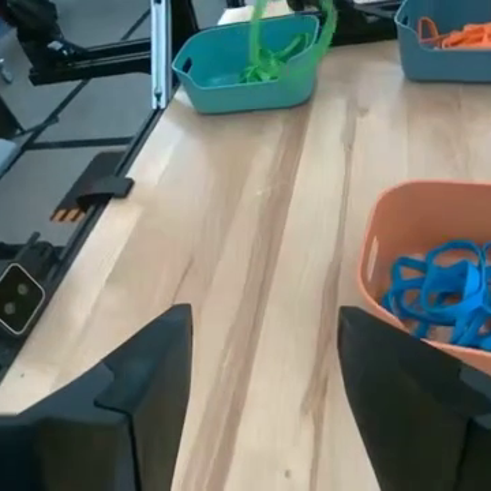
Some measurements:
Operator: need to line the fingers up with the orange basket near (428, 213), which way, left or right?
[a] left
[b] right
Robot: [b]
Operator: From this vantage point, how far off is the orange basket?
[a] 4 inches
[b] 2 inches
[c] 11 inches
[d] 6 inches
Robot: [c]
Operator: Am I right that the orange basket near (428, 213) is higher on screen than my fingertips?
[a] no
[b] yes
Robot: [b]
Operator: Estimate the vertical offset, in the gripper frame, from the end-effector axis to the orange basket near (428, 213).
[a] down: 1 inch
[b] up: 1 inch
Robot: [a]
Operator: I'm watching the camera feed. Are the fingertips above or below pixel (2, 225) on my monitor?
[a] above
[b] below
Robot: [b]
